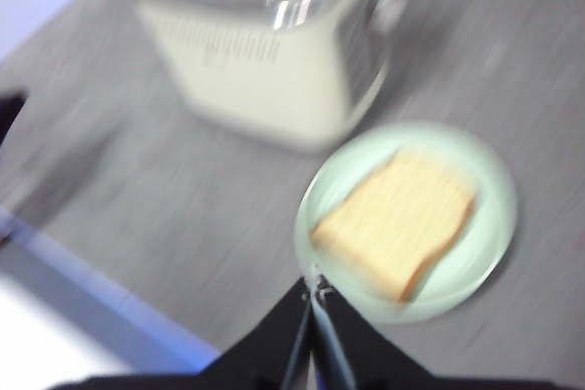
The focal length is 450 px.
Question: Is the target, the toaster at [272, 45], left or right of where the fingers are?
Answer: Aligning the TCP with the toaster at [272, 45] requires a shift to the left.

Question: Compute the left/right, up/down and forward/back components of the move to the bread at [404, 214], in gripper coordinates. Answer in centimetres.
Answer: In the end effector's own frame, reaching the bread at [404, 214] takes a move of 8.9 cm to the right, 9.9 cm down and 29.0 cm forward.

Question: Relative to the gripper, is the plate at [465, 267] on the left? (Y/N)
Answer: N

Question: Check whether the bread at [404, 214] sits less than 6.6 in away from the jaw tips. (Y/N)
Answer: N

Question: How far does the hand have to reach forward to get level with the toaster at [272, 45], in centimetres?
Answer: Ignoring sideways offset, the toaster at [272, 45] is ahead of the fingertips along the tool axis by 31.4 cm.

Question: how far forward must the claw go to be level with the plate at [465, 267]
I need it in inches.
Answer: The approach-axis offset between the TCP and the plate at [465, 267] is 9.8 in.

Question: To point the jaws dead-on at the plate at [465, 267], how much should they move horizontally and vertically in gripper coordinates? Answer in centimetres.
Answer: The sideways and vertical offset from the gripper's axis to the plate at [465, 267] is 13.9 cm to the right and 13.5 cm down.

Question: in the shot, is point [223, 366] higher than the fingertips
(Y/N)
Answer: N.

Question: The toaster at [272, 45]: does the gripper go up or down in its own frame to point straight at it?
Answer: In the end effector's frame, the vertical direction toward the toaster at [272, 45] is up.

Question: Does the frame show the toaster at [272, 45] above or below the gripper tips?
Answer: The toaster at [272, 45] appears above the gripper tips in the frame.

